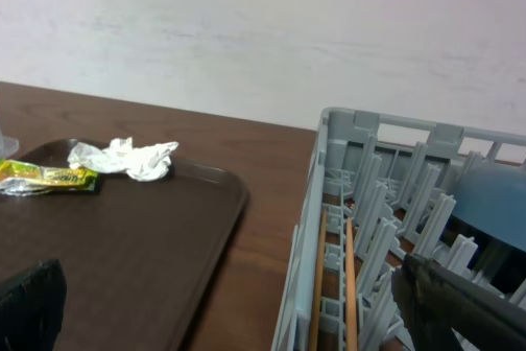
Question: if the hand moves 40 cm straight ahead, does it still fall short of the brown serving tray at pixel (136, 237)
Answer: Nope.

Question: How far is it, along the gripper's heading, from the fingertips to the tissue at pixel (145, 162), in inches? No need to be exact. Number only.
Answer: 12

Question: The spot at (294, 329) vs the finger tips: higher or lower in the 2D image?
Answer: Lower.

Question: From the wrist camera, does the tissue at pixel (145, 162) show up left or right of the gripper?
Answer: left

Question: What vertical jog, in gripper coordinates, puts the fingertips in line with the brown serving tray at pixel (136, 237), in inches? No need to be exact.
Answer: down by 6

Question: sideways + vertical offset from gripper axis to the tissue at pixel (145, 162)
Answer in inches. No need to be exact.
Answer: left by 4, then down by 4

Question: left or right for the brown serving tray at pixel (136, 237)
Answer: left

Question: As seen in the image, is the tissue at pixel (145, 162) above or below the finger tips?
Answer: Above.

